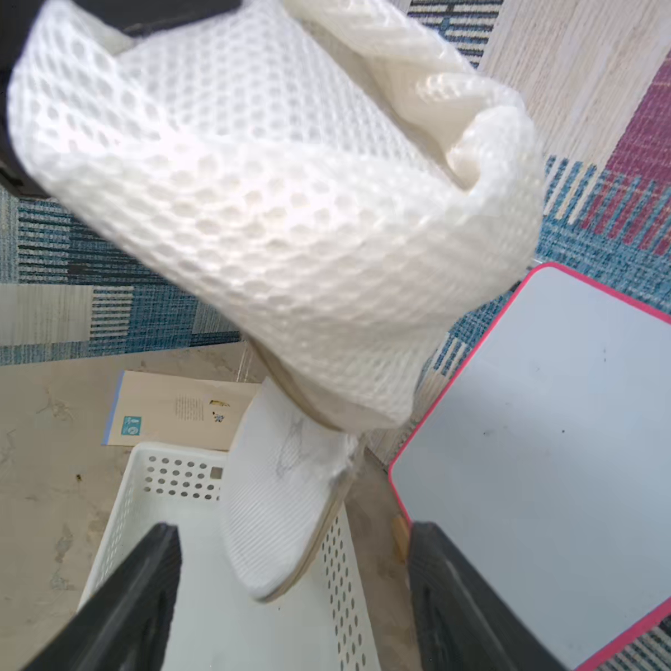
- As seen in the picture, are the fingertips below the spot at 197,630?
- No.
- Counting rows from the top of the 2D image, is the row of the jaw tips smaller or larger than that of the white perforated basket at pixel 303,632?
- The row number is smaller for the jaw tips.
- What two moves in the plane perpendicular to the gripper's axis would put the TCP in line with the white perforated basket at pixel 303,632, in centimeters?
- Go 0.7 cm to the right and 36.2 cm down.
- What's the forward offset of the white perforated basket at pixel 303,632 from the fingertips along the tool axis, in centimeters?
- Something like 16.6 cm.
